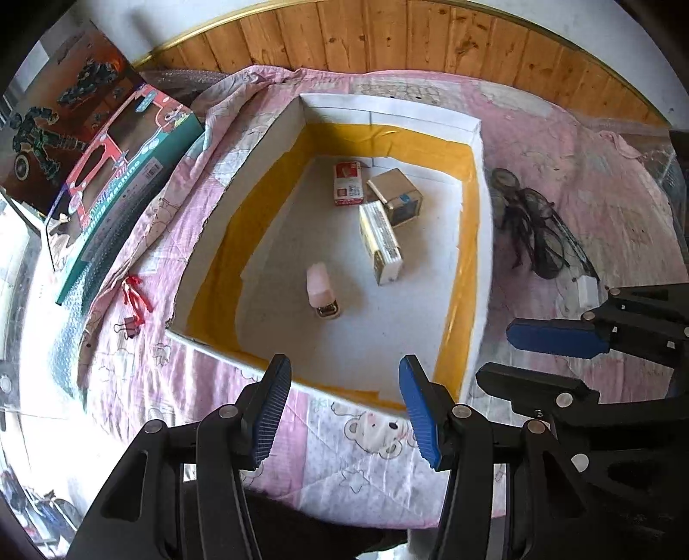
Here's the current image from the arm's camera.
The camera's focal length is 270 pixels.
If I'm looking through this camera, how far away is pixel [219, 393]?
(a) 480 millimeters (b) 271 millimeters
(b) 271 millimeters
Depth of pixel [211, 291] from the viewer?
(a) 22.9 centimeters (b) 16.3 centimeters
(a) 22.9 centimeters
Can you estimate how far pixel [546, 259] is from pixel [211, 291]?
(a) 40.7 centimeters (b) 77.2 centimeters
(a) 40.7 centimeters
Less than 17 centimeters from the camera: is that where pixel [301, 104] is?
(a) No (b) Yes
(a) No
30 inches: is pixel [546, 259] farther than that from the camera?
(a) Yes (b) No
(b) No
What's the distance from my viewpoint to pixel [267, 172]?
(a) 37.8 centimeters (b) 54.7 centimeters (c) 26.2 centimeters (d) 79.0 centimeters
(c) 26.2 centimeters
